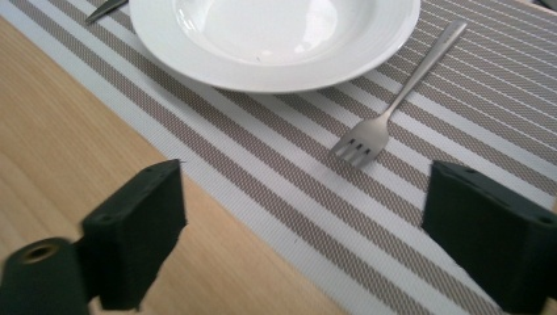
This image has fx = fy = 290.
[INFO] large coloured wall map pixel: Large coloured wall map not found
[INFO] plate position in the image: x=276, y=32
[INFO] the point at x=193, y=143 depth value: 0.190 m
